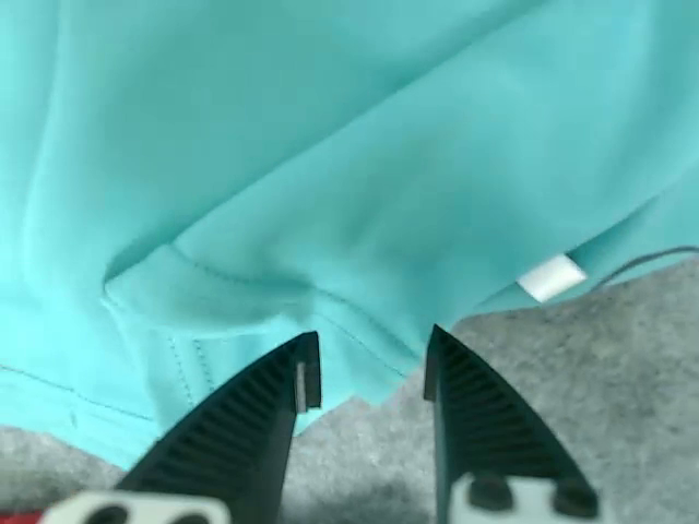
Question: How wide is the white label, so I know how far to open the claw?
Answer: 1.4 centimetres

Question: What's the camera depth reading for the white label?
Answer: 13.3 centimetres

